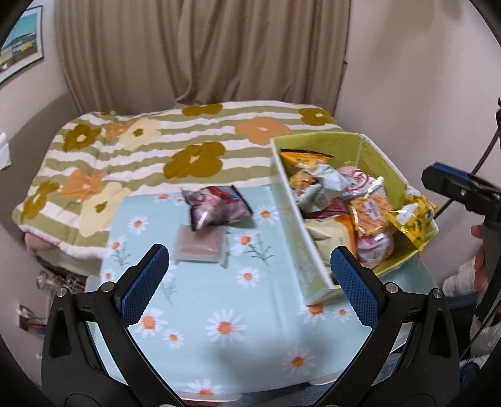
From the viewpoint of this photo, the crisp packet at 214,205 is 33 centimetres away.
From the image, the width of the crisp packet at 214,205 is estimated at 10 centimetres.
